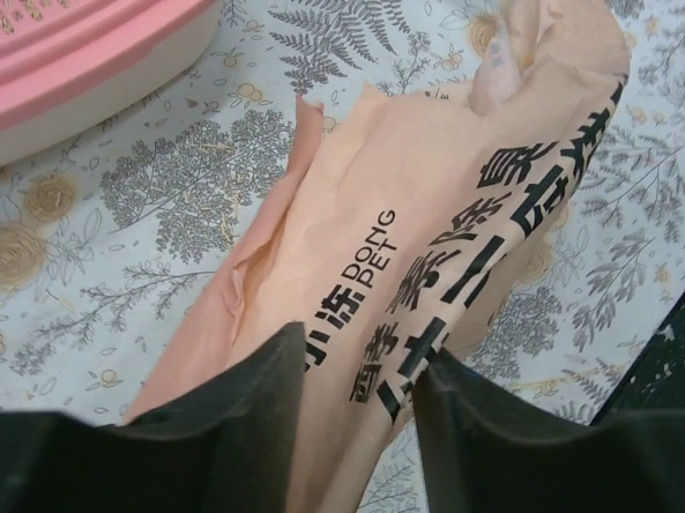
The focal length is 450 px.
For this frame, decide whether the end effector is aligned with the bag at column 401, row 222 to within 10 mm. no
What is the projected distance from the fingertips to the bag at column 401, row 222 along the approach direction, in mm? 34
